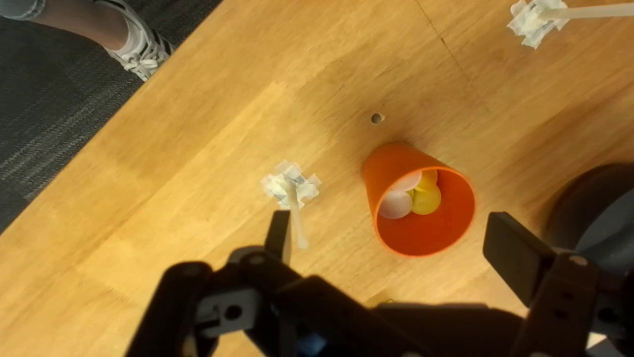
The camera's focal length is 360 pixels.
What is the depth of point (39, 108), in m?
1.010
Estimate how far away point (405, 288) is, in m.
0.410
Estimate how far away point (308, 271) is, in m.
0.385
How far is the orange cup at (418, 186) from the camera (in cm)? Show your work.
True span ~ 9.1 cm
Endpoints: (409, 144), (433, 253)
Span in the image = sqrt((433 - 409)**2 + (253 - 144)**2) = 112 px
Distance = focal length * true span / span in the image = 360 * 9.1 / 112 = 29.2 cm
